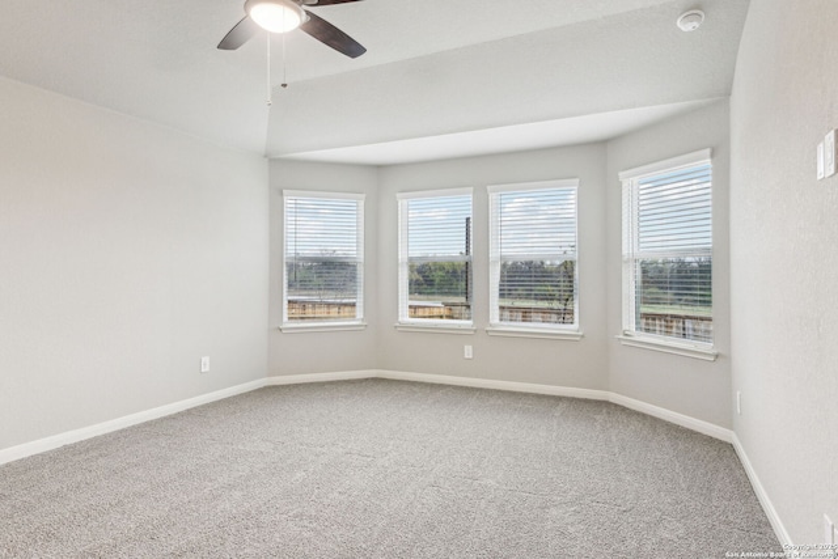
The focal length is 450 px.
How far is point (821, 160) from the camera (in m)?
1.44
